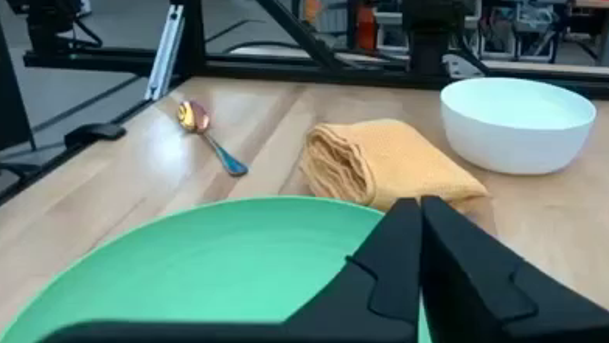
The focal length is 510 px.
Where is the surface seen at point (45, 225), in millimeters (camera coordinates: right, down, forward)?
(-203, 42, 429)

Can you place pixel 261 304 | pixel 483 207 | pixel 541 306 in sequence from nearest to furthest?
pixel 541 306 → pixel 261 304 → pixel 483 207

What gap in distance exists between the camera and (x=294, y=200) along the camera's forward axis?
1.229 feet

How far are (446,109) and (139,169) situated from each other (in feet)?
1.02

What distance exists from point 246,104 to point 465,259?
2.033 ft

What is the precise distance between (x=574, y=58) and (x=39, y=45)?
2.93m

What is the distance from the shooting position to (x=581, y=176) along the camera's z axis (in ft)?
1.53

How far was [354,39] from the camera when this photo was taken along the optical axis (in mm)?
2591

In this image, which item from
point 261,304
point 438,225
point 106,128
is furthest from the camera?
point 106,128

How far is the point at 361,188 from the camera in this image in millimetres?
377

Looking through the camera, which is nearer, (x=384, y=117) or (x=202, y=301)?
(x=202, y=301)

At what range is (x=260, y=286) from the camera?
335 mm

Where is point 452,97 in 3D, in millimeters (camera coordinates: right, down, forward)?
(165, -83, 536)

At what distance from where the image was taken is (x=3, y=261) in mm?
390

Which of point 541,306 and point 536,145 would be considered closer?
point 541,306

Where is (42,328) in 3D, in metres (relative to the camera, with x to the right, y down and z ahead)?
(-0.134, 0.080, 0.284)

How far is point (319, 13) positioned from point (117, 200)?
2.52 meters

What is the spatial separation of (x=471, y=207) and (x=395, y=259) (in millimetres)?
359

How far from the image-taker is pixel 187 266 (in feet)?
1.15

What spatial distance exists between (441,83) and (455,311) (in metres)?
0.67

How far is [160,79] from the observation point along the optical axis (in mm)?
706

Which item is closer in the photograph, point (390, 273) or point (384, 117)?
point (390, 273)

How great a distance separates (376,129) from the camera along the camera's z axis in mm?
459
